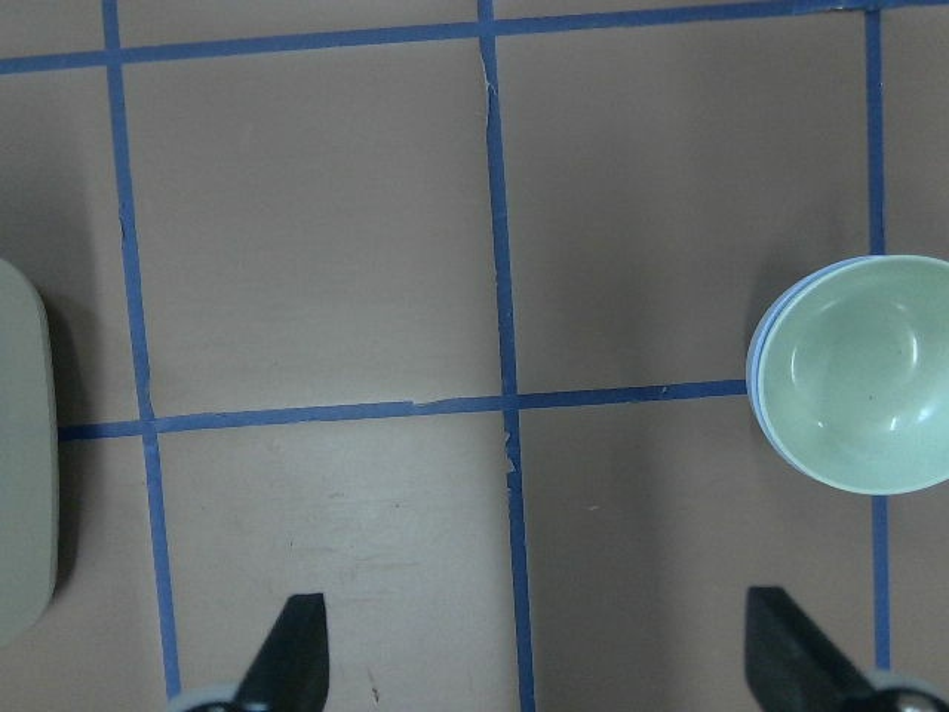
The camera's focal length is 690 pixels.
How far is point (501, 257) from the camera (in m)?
0.45
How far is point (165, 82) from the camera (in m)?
0.44
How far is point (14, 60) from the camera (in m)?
0.44
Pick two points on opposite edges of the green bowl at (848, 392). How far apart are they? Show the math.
Actual size ~ 13.0 cm
Opposite edges: (848, 261), (848, 490)
Size in the image = 490 - 261 = 229 px
